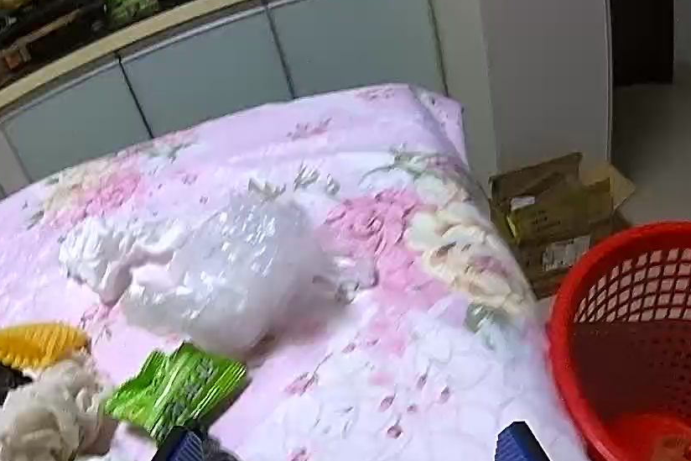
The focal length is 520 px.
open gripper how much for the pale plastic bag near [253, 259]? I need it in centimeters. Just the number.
9.0
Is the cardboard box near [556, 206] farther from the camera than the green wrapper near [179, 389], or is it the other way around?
cardboard box
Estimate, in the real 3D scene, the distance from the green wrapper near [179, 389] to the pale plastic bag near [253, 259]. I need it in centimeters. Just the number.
7.1
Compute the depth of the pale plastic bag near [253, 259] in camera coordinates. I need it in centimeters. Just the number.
23.2
